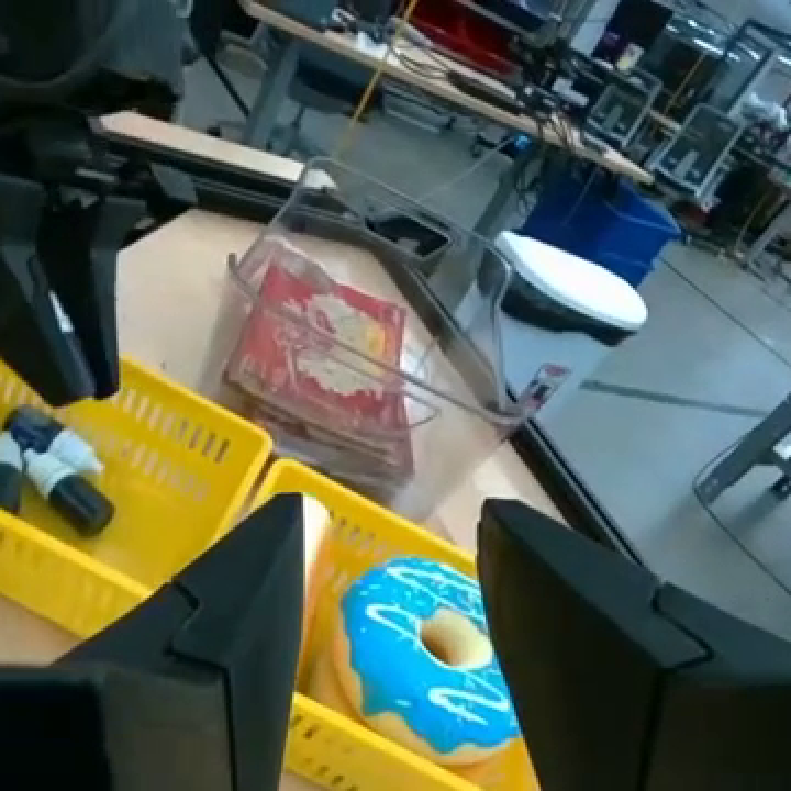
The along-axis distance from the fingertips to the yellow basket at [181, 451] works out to 21.0 centimeters.
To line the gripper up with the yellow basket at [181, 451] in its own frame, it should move 7.6 centimeters left and 8.5 centimeters down.
